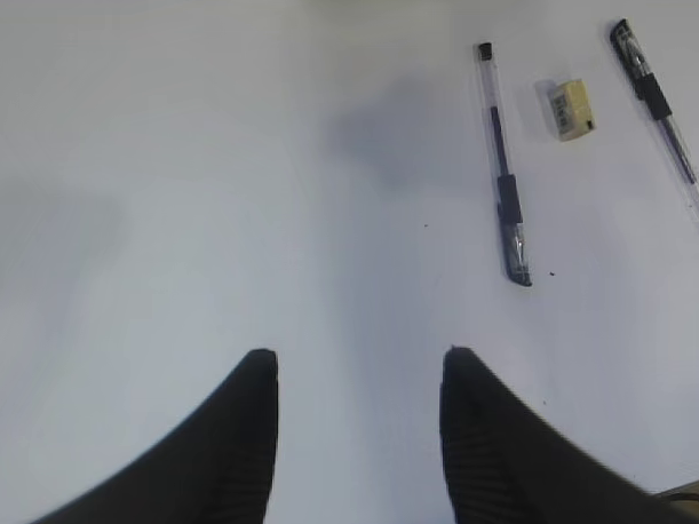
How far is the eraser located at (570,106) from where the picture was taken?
33.6cm
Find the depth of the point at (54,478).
30.3cm
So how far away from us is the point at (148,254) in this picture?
31.4cm
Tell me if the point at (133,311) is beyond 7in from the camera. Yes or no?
yes
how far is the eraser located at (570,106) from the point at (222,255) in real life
22.4cm
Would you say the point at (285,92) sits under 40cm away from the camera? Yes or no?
yes
